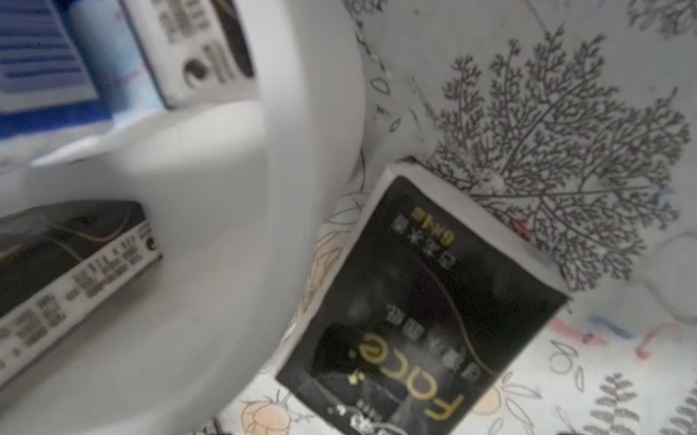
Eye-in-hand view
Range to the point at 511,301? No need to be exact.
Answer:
9cm
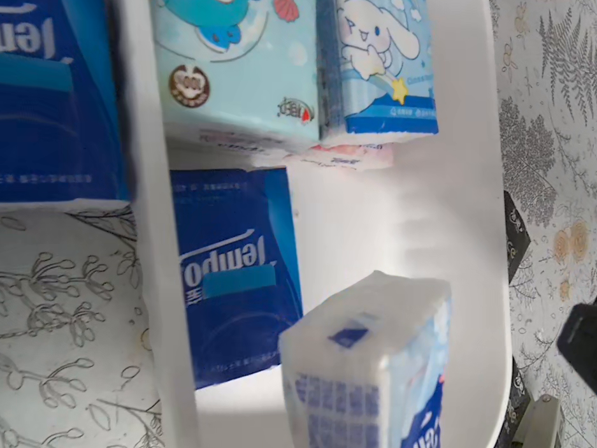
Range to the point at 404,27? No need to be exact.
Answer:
17cm
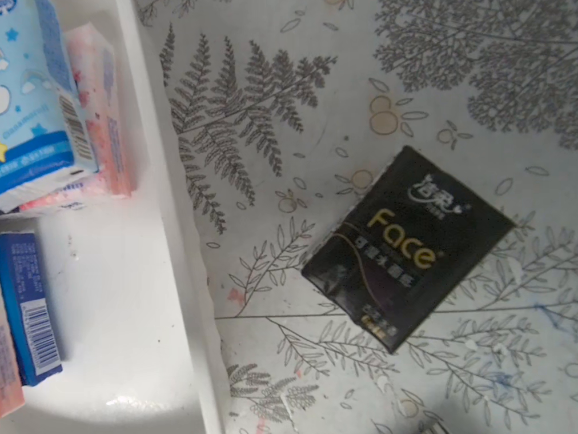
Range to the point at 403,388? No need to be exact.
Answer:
18cm
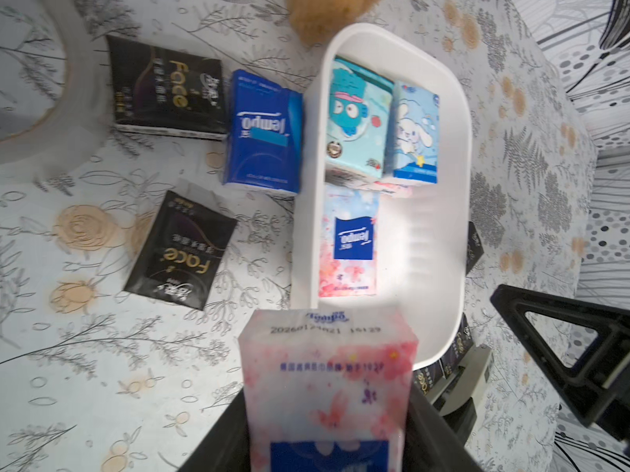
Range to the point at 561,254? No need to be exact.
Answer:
51cm
